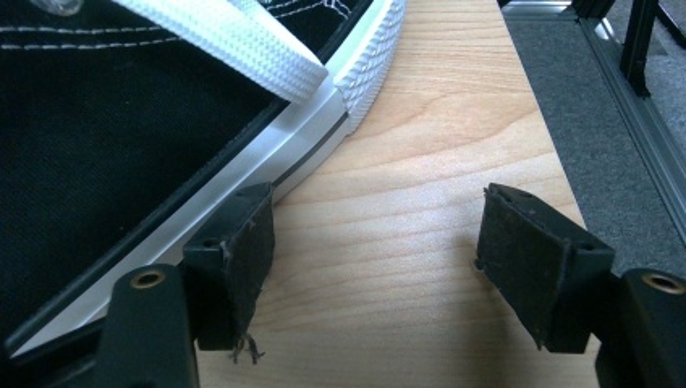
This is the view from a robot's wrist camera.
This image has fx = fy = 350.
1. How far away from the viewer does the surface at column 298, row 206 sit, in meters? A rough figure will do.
Roughly 0.12 meters from the viewpoint.
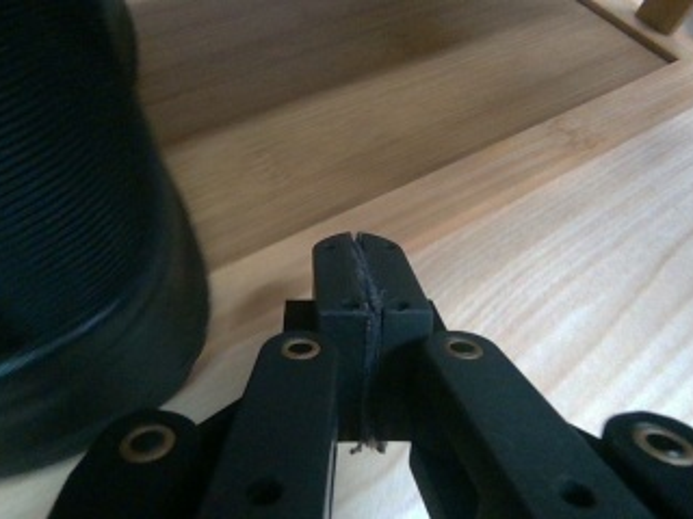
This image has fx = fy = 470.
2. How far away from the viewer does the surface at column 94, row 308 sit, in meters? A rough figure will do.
Roughly 0.09 meters from the viewpoint.
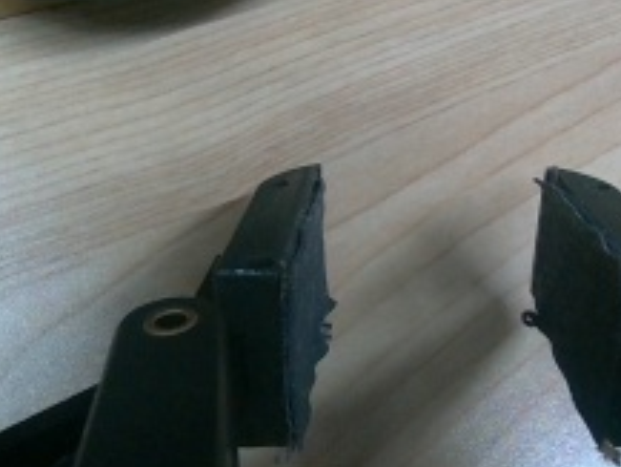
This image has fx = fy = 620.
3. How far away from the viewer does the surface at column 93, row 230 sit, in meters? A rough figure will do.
Roughly 0.11 meters from the viewpoint.
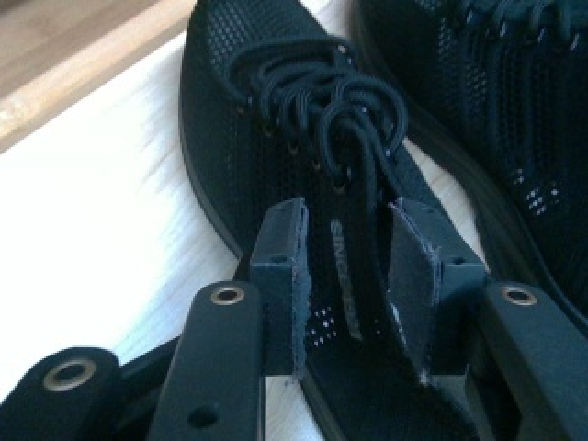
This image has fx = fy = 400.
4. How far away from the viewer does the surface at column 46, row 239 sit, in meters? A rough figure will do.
Roughly 0.21 meters from the viewpoint.
